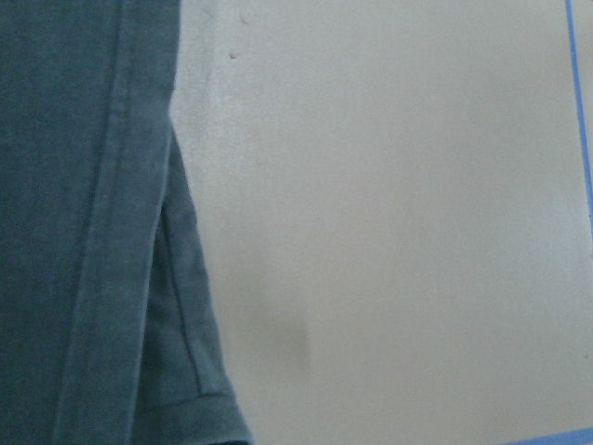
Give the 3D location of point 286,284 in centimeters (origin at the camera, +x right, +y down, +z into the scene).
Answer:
(-0.5, 2.8, 19.2)

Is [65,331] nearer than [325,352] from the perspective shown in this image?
Yes

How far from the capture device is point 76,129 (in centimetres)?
14.9

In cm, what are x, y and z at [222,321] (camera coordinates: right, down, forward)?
(-3.0, 4.0, 17.4)

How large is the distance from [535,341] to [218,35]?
26.8 centimetres

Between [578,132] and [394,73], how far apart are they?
22.0cm

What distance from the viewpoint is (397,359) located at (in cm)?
21.8

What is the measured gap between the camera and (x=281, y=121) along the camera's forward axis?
0.21 metres

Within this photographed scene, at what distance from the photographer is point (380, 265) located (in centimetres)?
22.4

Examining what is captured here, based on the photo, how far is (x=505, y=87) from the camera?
1.056 feet

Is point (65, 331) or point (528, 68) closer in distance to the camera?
point (65, 331)

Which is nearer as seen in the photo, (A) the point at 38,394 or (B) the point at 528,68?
(A) the point at 38,394

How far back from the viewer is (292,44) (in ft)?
0.72

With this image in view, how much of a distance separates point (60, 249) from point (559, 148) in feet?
1.20

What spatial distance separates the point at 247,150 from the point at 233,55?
0.05 meters

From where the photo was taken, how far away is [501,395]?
0.837ft

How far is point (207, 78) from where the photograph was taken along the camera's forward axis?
19.0 centimetres

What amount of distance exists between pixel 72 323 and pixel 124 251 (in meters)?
0.03

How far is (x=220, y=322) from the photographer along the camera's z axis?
6.83 inches

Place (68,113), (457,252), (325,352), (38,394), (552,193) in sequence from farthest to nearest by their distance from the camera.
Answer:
(552,193)
(457,252)
(325,352)
(68,113)
(38,394)

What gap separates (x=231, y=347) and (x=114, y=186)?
0.08 metres

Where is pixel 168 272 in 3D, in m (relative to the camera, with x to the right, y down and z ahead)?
(-0.048, 0.019, 0.161)

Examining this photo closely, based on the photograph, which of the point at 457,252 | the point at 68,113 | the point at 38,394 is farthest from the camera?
the point at 457,252
